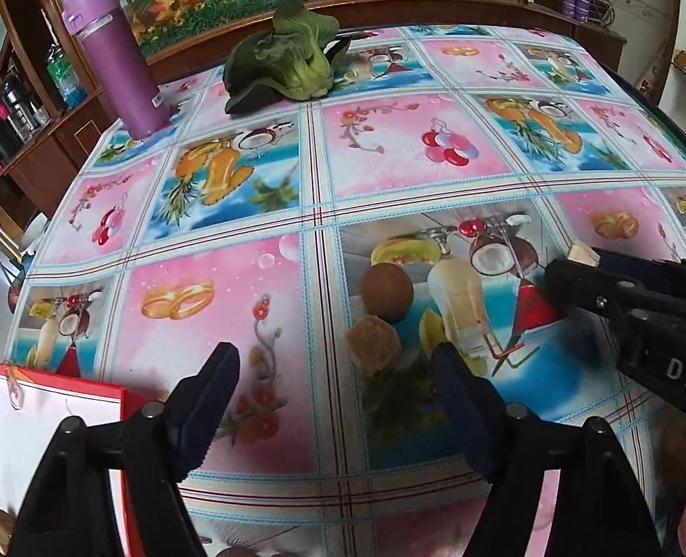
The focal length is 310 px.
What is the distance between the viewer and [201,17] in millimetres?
732

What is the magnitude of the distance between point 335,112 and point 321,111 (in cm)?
1.3

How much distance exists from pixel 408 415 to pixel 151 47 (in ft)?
4.37

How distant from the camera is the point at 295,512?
10.2cm

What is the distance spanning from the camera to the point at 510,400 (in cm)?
11.5

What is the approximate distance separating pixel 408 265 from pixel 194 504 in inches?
6.27

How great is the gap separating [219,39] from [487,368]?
46.93 inches

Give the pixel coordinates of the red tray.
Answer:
[32, 440]

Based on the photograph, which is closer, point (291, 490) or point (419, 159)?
point (291, 490)

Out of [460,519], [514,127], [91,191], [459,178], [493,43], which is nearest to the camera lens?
[460,519]

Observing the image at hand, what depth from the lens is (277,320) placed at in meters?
0.15

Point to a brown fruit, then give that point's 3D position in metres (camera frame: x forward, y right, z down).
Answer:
(386, 292), at (0.132, 0.019, 0.006)

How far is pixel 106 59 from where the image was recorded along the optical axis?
0.20 metres

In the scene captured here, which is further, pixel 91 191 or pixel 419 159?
pixel 91 191

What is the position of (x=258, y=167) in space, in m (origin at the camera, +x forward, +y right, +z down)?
(0.218, -0.063, -0.083)

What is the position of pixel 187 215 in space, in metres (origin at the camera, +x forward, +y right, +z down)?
(0.202, -0.112, -0.045)

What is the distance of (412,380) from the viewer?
127 millimetres

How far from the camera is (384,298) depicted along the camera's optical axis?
0.13 meters

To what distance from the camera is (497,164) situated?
188mm

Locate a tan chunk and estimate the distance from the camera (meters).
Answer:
[373, 341], 0.125 meters
